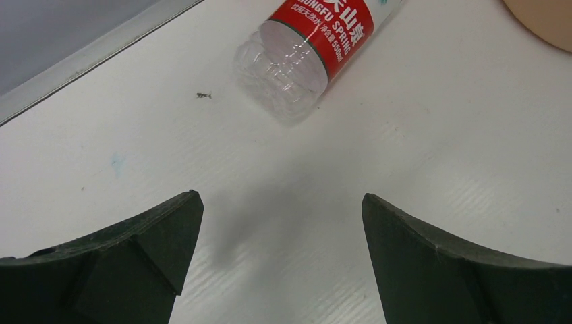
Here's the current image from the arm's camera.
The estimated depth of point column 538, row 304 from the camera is 5 centimeters.
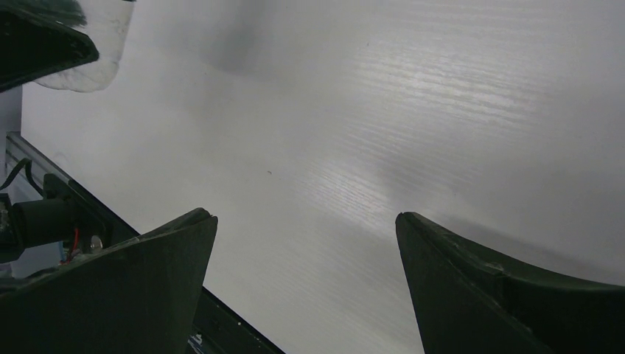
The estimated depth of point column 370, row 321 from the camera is 23 centimeters.
